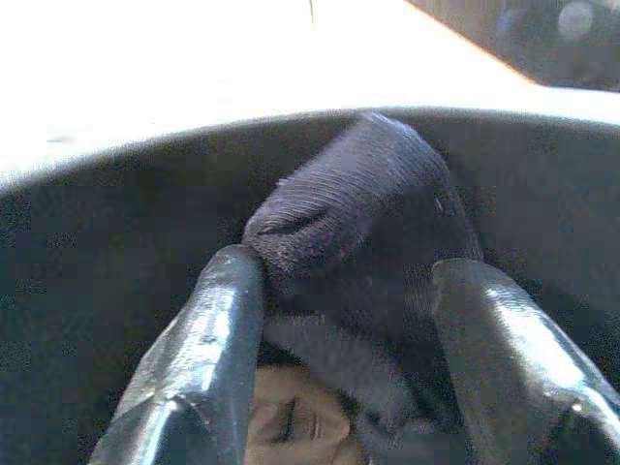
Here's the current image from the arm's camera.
**Estimate the true distance between point (493, 148) and the dark navy ribbed cloth at (358, 223). Answer in cm. Round it.**
4

**Point (512, 325) and point (355, 177): which of them is farther from the lens?**
point (355, 177)

**Which of point (526, 365) and point (394, 356) is the camera farther from?**
point (394, 356)

**What distance separates the dark navy ribbed cloth at (358, 223) from the camera? Answer in cm. Round it.**
9

**Estimate the camera's range to point (314, 97). Answer in cm. Round it.**
10

**How far is point (493, 148) from me, looking through this camera? Answer in cm. Round it.**
9

**Point (512, 325) and point (314, 97): distance? Answer in cm. Round it.**
7

